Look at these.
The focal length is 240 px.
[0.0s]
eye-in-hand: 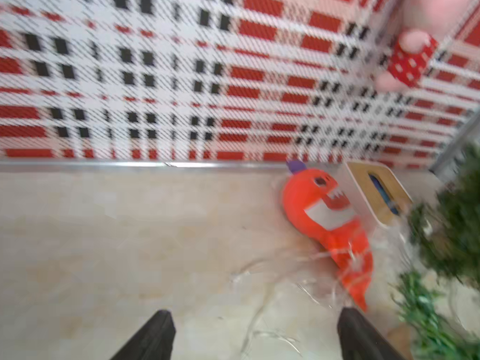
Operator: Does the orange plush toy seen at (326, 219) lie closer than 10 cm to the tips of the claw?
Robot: no
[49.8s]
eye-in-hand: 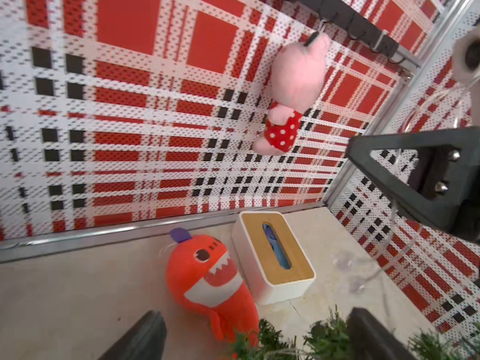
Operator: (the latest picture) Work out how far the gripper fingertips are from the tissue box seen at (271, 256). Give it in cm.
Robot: 39
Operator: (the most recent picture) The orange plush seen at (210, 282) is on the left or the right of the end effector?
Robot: left
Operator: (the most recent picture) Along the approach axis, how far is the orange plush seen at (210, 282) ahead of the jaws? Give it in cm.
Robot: 19
